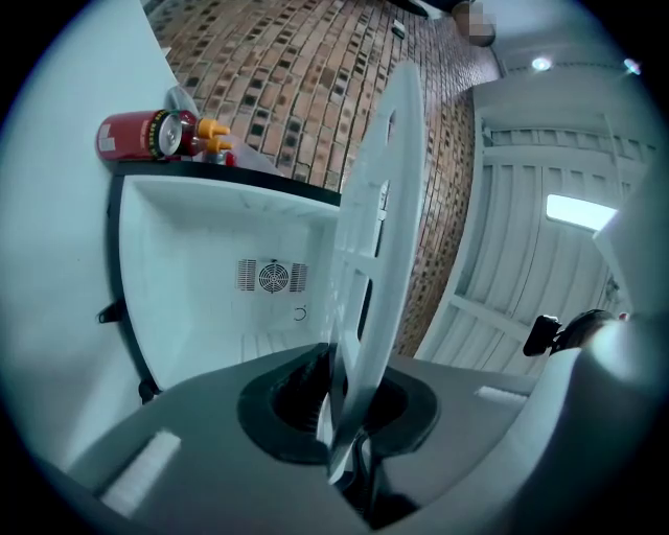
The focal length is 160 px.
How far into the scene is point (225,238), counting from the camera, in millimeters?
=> 339 millimeters, roughly.
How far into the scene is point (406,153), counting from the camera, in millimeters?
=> 47 millimeters, roughly.
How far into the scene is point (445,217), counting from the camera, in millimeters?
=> 936 millimeters, roughly.
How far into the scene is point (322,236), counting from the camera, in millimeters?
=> 444 millimeters, roughly.
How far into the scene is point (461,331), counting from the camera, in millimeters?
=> 1408 millimeters, roughly.
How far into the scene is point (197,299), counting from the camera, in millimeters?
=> 338 millimeters, roughly.
